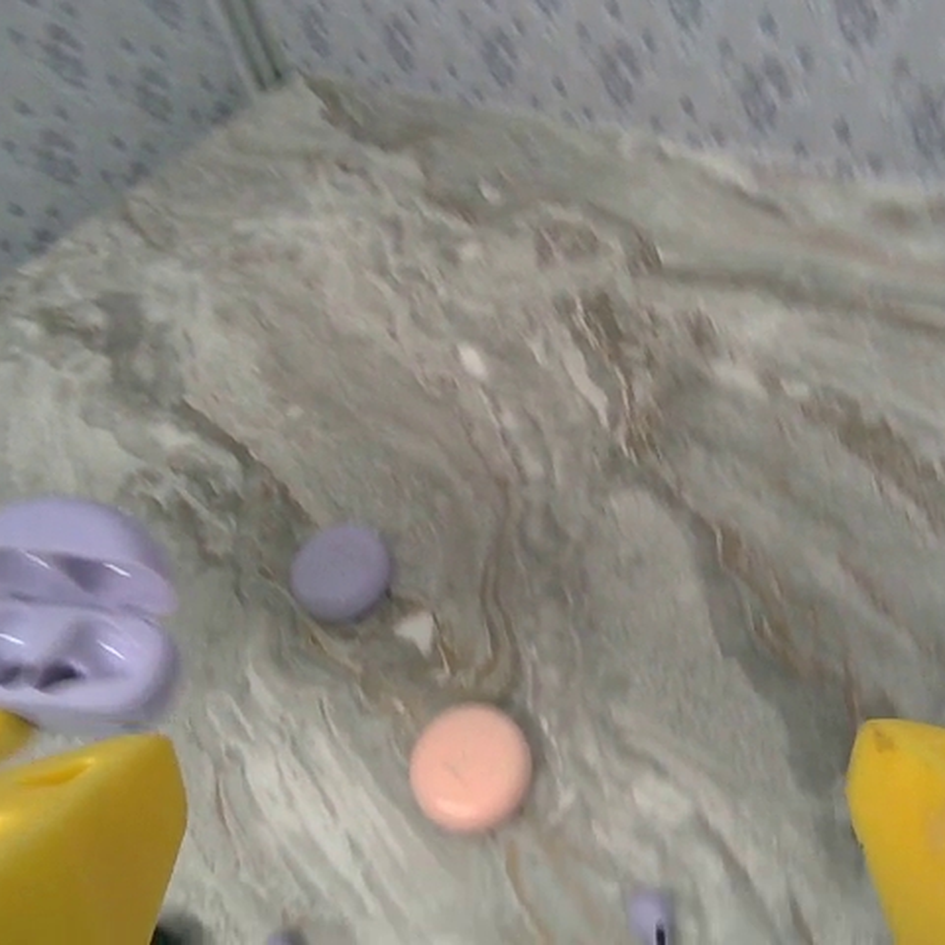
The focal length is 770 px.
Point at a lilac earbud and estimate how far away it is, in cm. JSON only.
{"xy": [650, 910], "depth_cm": 27.7}
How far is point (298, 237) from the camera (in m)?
0.591
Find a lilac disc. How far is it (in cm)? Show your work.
Pixel: (339, 575)
Edges: (306, 609), (379, 535)
Size in pixels = √((379 − 306)² + (609 − 535)²) = 104 px
Actual size ≈ 4.9 cm
Depth = focal length × actual size ÷ size in pixels = 770 × 4.9 ÷ 104 = 36.3 cm
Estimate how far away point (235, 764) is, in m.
0.341
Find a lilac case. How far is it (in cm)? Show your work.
Pixel: (56, 644)
Edges: (28, 719), (78, 500)
Size in pixels = √((78 − 28)² + (719 − 500)²) = 225 px
Actual size ≈ 4.3 cm
Depth = focal length × actual size ÷ size in pixels = 770 × 4.3 ÷ 225 = 14.7 cm
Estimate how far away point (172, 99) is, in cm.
75.4
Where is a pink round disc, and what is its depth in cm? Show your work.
Pixel: (471, 766)
Edges: (426, 814), (515, 725)
Size in pixels = √((515 − 426)² + (814 − 725)²) = 126 px
Actual size ≈ 4.8 cm
Depth = focal length × actual size ÷ size in pixels = 770 × 4.8 ÷ 126 = 29.3 cm
